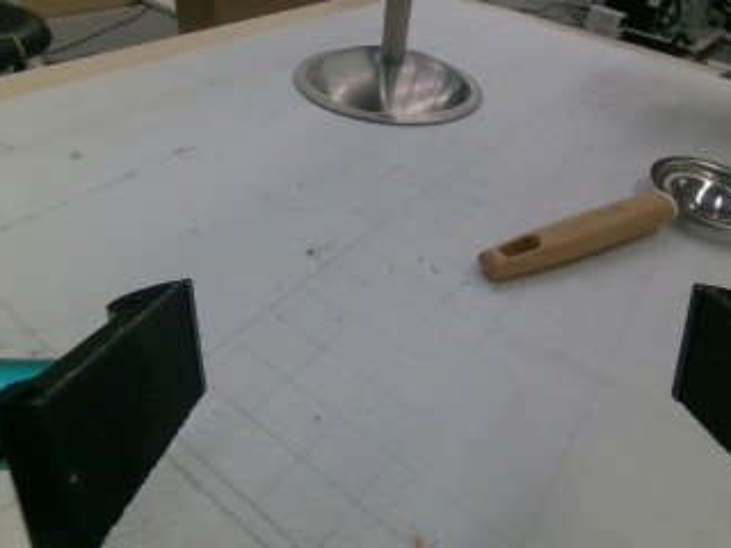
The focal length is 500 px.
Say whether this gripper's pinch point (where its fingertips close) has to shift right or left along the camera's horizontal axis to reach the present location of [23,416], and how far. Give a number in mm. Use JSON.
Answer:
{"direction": "left", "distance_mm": 56}

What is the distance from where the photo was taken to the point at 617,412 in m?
0.183

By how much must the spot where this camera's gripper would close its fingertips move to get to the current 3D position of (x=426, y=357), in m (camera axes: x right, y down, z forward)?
(0.009, 0.027, 0.084)

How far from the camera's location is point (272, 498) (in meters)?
0.149

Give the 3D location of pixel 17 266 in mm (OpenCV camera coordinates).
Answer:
(-147, -3, 214)

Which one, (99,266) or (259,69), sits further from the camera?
(259,69)

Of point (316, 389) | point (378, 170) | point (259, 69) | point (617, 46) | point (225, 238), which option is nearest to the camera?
point (316, 389)

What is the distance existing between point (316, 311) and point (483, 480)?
9.3 centimetres

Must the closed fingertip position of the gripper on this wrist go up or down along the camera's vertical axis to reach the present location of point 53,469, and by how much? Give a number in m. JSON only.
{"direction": "down", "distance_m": 0.017}

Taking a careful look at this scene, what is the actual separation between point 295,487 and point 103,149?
0.772 feet

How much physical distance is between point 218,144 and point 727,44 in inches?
77.50

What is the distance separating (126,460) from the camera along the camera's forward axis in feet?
0.245

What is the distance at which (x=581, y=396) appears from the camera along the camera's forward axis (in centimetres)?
18.8

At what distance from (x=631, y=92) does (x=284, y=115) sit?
0.336 meters

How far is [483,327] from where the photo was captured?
0.693ft

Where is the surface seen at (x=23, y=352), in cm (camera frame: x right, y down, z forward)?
(-12.2, 2.8, 18.0)

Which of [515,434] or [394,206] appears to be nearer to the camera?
[515,434]

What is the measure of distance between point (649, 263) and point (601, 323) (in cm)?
6.6

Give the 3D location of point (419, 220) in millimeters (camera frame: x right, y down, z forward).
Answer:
(30, -29, 269)

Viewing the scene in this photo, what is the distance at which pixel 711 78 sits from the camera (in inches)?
20.67

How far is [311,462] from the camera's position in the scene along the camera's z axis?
15.9 centimetres

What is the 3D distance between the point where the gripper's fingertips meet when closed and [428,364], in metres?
0.087

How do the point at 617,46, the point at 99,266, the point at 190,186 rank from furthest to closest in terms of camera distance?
the point at 617,46, the point at 190,186, the point at 99,266

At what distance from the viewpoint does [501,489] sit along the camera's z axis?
157 mm

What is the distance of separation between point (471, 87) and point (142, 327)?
378 mm

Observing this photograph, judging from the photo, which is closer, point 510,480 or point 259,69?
point 510,480

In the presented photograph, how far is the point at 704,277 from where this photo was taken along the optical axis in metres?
0.254
